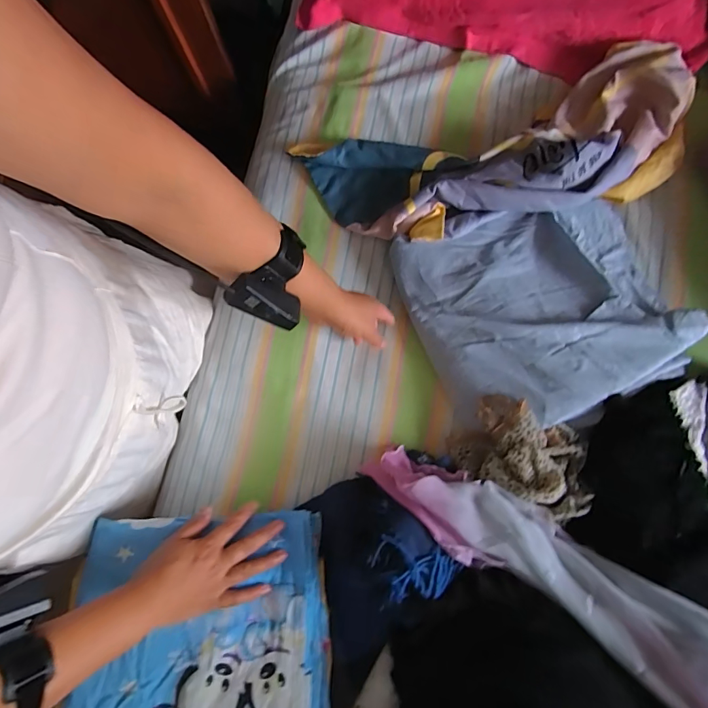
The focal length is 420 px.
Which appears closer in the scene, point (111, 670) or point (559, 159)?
point (111, 670)

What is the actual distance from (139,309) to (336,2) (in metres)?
0.63

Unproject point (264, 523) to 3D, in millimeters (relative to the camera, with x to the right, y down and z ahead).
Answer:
(-113, 216, 535)

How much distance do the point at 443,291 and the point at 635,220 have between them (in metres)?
0.34

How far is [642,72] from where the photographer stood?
632mm

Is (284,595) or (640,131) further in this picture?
(640,131)

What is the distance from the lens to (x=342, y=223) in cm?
65.7

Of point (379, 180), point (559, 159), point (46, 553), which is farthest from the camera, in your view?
point (379, 180)

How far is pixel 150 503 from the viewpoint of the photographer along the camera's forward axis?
611mm

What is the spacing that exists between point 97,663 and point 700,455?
693 mm

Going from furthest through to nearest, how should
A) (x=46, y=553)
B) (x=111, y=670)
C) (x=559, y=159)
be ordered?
(x=559, y=159) > (x=111, y=670) > (x=46, y=553)

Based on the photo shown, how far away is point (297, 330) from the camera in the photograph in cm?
63.7

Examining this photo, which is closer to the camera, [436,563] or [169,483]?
[436,563]

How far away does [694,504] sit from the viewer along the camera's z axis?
0.51 metres

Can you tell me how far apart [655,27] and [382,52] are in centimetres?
43.1

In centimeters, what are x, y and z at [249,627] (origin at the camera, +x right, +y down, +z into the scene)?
(-12.0, 31.5, 48.7)

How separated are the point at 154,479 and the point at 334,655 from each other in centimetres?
33.0

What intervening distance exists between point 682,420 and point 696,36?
626mm

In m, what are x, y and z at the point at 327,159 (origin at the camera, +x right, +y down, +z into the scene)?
(-0.042, -0.310, 0.665)

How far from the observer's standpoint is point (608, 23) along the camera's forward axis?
65.5 centimetres

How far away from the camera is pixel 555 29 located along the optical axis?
673 millimetres

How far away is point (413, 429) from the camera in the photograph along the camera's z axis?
0.62 metres

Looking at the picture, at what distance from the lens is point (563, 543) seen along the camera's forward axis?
20.28 inches
